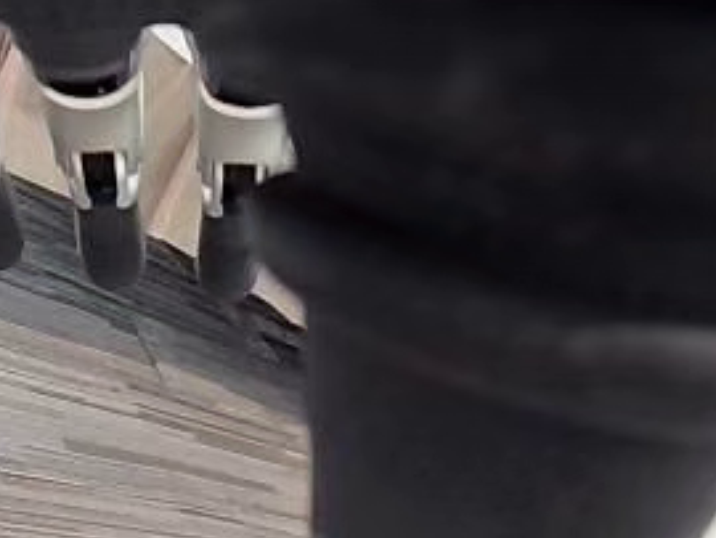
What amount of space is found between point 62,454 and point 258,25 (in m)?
1.136

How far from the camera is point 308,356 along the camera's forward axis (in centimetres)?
6.7

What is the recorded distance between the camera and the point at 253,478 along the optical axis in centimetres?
147.3

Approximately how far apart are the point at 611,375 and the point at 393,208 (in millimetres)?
18

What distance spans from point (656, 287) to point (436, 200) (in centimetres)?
1.5

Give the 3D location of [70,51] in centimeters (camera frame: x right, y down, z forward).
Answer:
(-4.1, -3.0, 11.6)

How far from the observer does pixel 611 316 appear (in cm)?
5.5

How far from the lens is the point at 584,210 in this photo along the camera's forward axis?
2.12 inches

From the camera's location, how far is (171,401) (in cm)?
146.2

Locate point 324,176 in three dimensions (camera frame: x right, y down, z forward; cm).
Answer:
(-0.3, -0.6, 5.9)

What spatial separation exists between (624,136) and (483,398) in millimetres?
18

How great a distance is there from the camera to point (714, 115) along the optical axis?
0.054 metres

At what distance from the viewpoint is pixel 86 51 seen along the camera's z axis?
0.117m

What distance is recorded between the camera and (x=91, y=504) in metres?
1.031

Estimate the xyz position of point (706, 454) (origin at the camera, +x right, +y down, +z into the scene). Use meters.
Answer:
(0.024, 0.013, 0.060)

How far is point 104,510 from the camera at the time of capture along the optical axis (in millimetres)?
1046

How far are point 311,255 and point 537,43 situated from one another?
1.9 centimetres

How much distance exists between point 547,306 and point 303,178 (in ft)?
0.063
